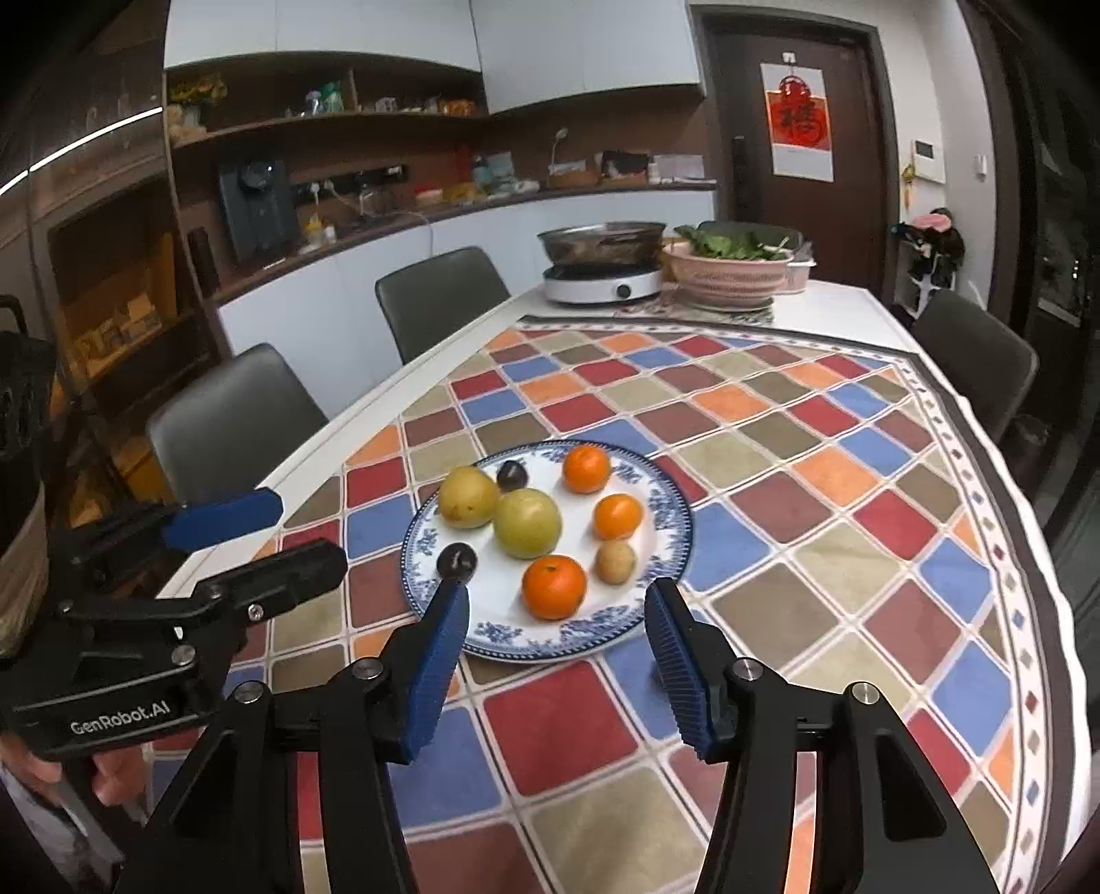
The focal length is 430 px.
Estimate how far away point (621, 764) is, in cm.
17.8
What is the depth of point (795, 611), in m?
0.23
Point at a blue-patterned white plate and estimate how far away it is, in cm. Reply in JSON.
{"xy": [506, 631], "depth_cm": 24.5}
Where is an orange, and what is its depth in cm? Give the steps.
Pixel: (555, 582)
Endpoints: (522, 587), (586, 587)
Span in the image = 586 - 522 = 64 px
Real span ≈ 3.8 cm
Depth = focal length · real span / span in the image = 430 · 3.8 / 64 = 25.5 cm
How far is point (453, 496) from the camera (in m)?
0.31
